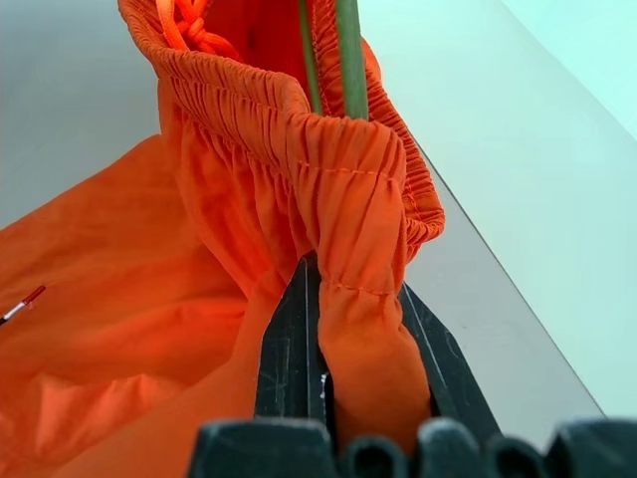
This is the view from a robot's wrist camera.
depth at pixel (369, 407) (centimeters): 6.0
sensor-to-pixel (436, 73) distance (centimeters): 44.3
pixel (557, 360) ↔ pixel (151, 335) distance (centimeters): 31.2
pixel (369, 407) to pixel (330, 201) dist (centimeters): 3.3
